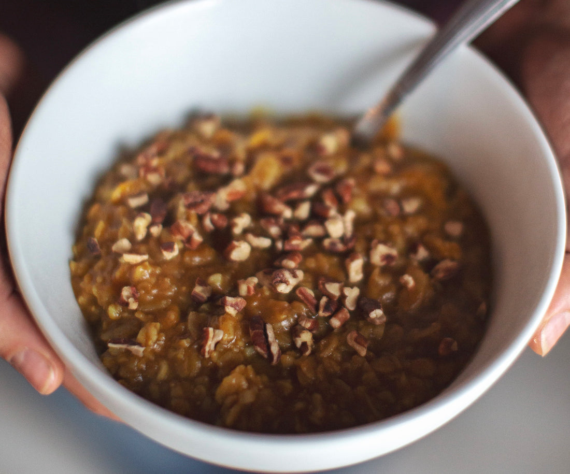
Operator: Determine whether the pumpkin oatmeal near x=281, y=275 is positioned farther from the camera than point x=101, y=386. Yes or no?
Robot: yes
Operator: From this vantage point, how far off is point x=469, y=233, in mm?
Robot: 251 millimetres
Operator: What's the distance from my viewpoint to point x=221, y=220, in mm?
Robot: 238 millimetres
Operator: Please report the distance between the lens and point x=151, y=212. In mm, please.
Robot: 238 millimetres
